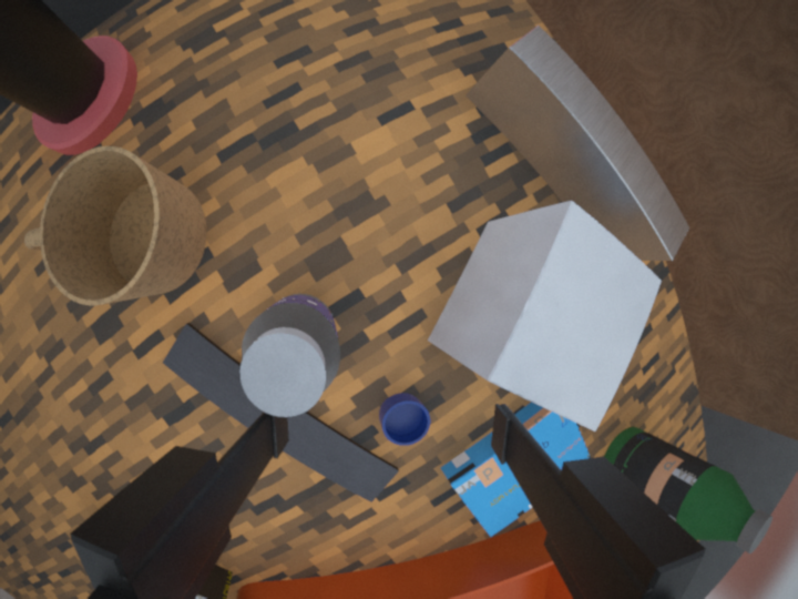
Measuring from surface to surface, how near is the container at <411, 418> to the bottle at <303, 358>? 2 inches.
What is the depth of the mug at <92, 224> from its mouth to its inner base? 3 inches.
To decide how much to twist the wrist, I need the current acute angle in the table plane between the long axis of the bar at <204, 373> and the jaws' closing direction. 37°.
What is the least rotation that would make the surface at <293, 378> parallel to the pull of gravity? 90°.
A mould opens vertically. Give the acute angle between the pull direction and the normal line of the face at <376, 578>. 90°.
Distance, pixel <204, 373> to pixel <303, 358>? 5 inches.
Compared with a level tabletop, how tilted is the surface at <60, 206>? 90°.
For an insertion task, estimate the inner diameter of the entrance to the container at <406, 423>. 1 inch.
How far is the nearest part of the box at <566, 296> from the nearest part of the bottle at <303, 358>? 2 inches.
